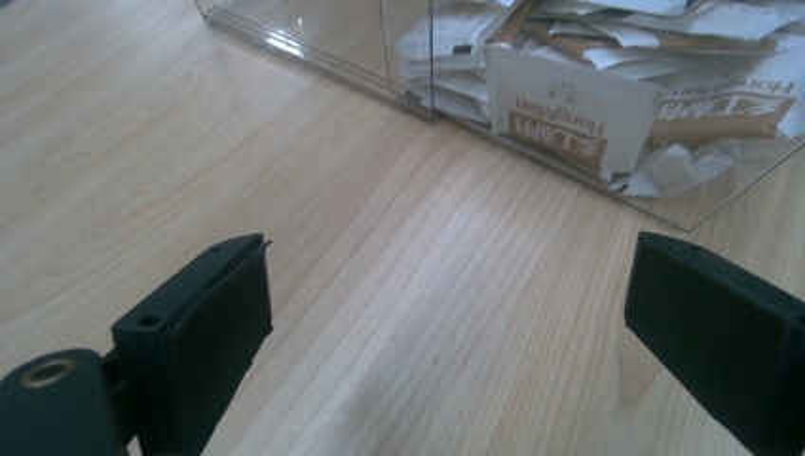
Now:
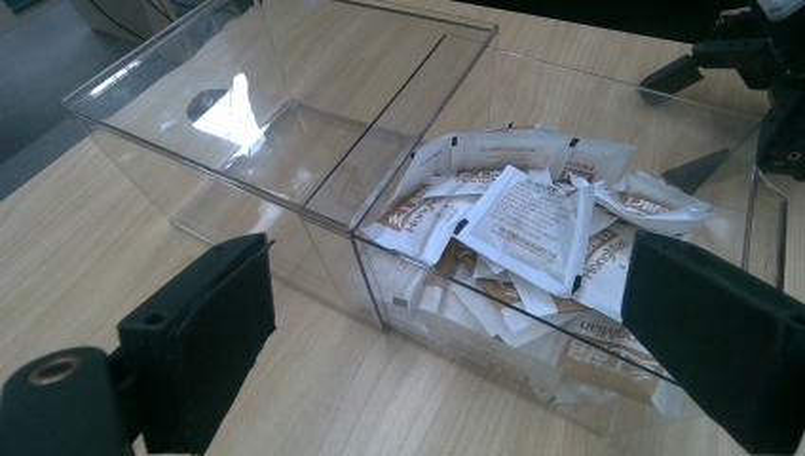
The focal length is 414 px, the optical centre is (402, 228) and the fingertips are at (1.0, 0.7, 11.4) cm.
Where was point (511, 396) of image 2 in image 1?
[573, 189]
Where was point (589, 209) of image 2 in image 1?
out of view
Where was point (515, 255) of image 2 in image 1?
out of view
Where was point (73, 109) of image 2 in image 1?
out of view
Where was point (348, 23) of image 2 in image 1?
out of view
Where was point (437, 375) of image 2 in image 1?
[484, 171]
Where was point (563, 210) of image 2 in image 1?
out of view
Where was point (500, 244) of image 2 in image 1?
out of view
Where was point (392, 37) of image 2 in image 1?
out of view
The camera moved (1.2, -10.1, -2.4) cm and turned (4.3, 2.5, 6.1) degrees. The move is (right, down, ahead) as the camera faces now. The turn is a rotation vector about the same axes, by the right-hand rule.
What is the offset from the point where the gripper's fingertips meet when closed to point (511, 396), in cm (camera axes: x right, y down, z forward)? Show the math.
Match in image 1: (573, 189)
Lens distortion: small
With the camera's turn undone = (573, 189) rotated by (-4.3, -2.5, -6.1) degrees = (548, 204)
Disparity in y = 204 - 396 = -192 px
Pixels from centre = 204 - 228 = -24 px
Depth = (focal length × move down - pixels from centre × move ahead) / disparity = (414 × (-10.1) - (-24) × (-2.4)) / (-192) = (-4181.4 - 57.6) / (-192) = -4239 / (-192) = 22.1 cm
Right of the camera = (x - centre x) × depth / focal length = (511 - 402) × 22.1 / 414 = 5.8 cm
Down from the camera = (y - centre y) × depth / focal length = (396 - 228) × 22.1 / 414 = 9.0 cm
Offset = (right, down, depth) - fingertips = (5.8, 9.0, 22.1) - (1.0, 0.7, 11.4) = (4.8, 8.3, 10.7) cm
Would closing now pinch that exact spot? no
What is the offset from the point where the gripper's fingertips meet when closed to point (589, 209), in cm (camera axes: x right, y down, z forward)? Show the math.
Match in image 1: out of view, so can't triangulate
Depth ≈ 17.8 cm
Right of the camera = (x - centre x) × depth / focal length = (589 - 402) × 17.8 / 414 = 8.0 cm
Down from the camera = (y - centre y) × depth / focal length = (209 - 228) × 17.8 / 414 = -0.8 cm
Offset = (right, down, depth) - fingertips = (8.0, -0.8, 17.8) - (1.0, 0.7, 11.4) = (7.0, -1.5, 6.4) cm
Would closing now pinch that exact spot? no
